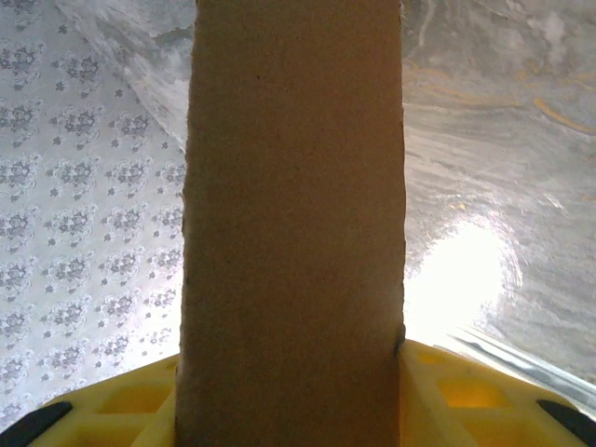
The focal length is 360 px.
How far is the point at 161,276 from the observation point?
740 millimetres

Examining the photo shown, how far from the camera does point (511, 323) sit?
0.28m

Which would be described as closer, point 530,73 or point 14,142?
point 530,73

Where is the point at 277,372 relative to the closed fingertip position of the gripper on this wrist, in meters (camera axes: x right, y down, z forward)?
(-0.005, -0.007, -0.024)

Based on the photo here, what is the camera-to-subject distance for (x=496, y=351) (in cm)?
33.9

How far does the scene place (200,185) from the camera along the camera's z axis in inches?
2.67

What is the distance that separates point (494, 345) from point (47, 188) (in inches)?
26.80

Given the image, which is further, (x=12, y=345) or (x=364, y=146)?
(x=12, y=345)

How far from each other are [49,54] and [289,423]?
70.1cm

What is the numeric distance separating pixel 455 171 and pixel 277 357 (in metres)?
0.16

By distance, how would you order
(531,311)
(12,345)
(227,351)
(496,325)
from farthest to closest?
1. (12,345)
2. (496,325)
3. (531,311)
4. (227,351)

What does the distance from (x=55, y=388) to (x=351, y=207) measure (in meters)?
0.81

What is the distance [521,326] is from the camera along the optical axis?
0.882 feet

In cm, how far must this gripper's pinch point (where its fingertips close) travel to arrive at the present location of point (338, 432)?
2.2

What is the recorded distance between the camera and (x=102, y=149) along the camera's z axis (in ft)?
2.08

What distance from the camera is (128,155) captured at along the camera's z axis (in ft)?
2.15

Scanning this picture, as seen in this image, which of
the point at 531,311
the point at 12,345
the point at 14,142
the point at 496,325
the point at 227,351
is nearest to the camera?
the point at 227,351

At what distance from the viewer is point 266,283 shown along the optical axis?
0.07 m

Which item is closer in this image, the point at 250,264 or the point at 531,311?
the point at 250,264

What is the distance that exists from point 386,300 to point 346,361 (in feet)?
0.05

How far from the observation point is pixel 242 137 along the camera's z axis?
2.75 inches

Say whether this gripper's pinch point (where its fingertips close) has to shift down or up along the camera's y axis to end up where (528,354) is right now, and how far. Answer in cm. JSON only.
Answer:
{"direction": "down", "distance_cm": 7.2}

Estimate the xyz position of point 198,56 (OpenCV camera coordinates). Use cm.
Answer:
(-1.9, -3.3, 7.0)

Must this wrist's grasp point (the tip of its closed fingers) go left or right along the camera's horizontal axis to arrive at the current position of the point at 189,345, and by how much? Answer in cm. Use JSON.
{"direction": "left", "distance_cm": 2.1}

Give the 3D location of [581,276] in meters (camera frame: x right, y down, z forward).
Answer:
(0.146, 0.027, 0.186)

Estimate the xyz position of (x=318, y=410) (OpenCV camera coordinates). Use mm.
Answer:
(4, 37, 72)

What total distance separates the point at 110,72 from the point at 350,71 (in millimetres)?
672
